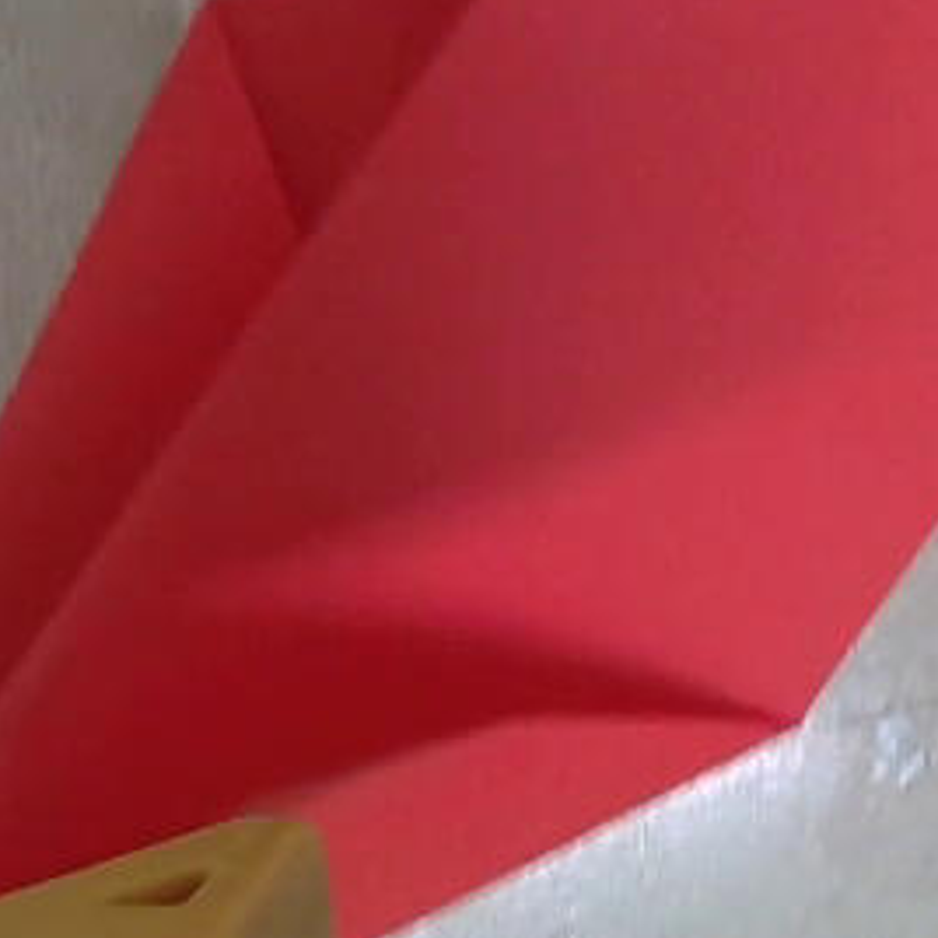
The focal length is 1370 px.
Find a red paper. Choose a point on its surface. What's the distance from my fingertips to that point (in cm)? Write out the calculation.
Where the fingertips would meet: pixel (634, 863), depth ≈ 9.4 cm
Red paper: pixel (561, 295), depth ≈ 12.6 cm
Ahead = object depth − fingertip depth = 12.6 − 9.4 = 3.2 cm
Right of the fingertips ≈ -0.6 cm
Down from the fingertips ≈ -4.1 cm
Straight-line distance = √(ahead² + right² + down²) = √(3.2² + (-0.6)² + (-4.1)²) = 5.2 cm
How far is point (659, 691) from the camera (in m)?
0.16
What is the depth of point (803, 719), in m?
0.17
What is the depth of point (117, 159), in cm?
13.2
